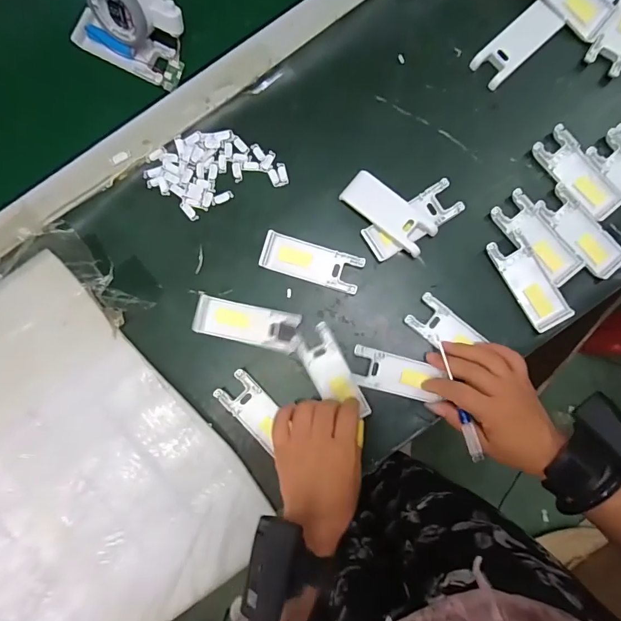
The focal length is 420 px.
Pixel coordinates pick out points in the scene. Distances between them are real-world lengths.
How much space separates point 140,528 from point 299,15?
1.836ft

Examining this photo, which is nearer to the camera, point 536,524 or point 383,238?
point 383,238

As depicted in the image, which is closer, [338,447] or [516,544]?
[338,447]

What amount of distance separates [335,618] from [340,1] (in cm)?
68.7

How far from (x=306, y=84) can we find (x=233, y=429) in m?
0.37

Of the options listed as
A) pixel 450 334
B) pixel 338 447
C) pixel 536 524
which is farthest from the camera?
pixel 536 524

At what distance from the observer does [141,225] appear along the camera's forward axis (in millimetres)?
464

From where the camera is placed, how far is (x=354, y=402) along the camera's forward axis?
0.40 metres

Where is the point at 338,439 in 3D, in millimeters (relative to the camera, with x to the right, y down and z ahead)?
(26, 115, 368)

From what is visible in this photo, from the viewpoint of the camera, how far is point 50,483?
0.44m

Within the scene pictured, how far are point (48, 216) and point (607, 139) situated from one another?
1.949ft

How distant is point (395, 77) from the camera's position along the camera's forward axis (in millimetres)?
460

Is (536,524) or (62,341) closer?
(62,341)

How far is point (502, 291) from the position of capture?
432 millimetres

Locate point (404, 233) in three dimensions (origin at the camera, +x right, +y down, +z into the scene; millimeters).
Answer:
(98, -79, 431)

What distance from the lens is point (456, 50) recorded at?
1.487 ft

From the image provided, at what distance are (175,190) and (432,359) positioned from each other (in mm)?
323

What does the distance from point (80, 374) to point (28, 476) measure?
118mm

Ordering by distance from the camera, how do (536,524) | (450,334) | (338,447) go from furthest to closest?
(536,524) → (450,334) → (338,447)

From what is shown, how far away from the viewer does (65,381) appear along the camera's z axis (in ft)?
1.42

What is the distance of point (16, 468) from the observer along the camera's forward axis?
0.44 meters

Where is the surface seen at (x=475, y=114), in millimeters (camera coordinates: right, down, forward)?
(179, -211, 451)

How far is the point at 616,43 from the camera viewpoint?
0.43 m
